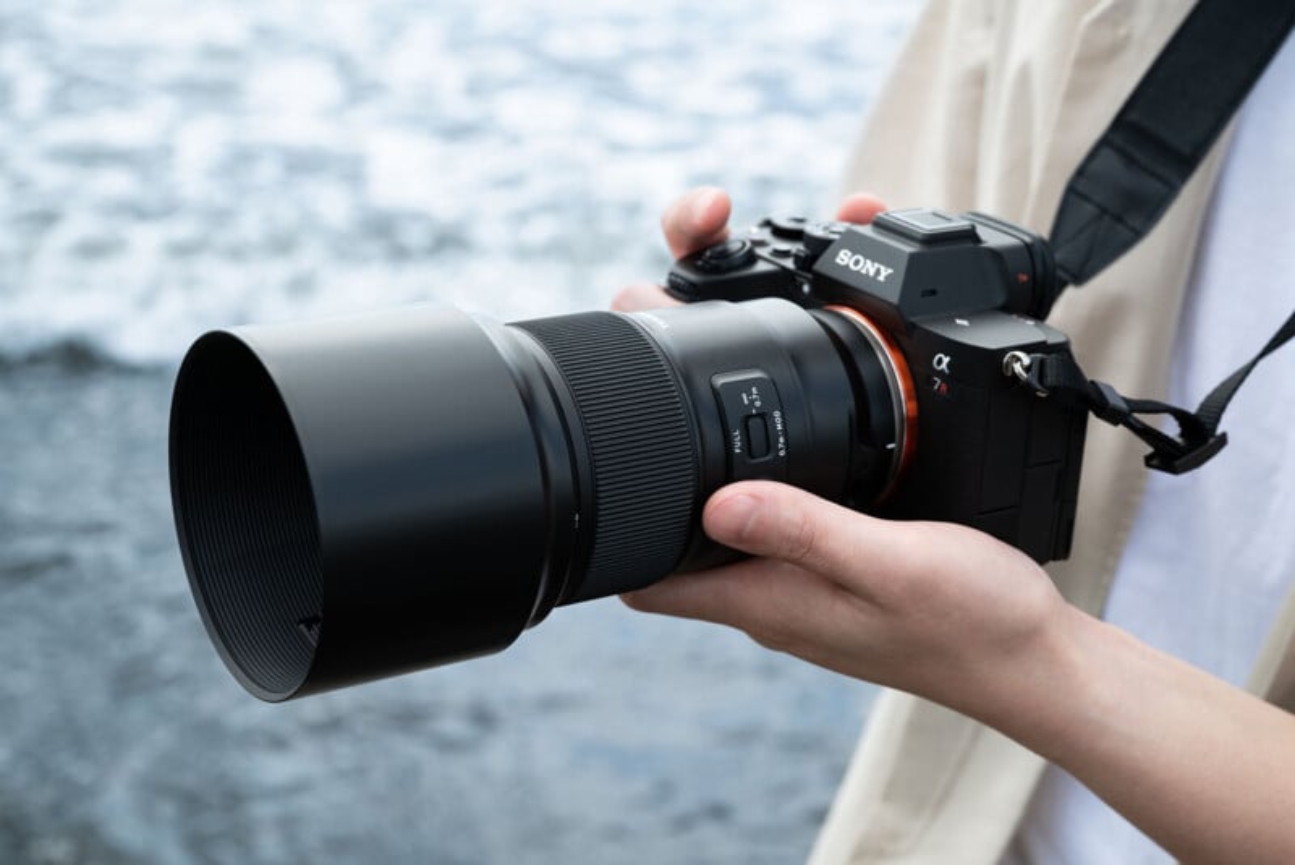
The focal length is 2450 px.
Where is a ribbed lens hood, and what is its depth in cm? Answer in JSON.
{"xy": [355, 496], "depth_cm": 60.5}
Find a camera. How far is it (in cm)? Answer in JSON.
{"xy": [604, 438], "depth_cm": 66.9}
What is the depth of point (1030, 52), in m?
0.778
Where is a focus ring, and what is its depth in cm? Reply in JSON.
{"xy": [627, 446], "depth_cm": 67.3}
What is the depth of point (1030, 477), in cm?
70.8
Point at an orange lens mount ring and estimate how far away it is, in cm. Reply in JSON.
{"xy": [900, 384], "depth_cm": 71.8}
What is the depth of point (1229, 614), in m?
0.730
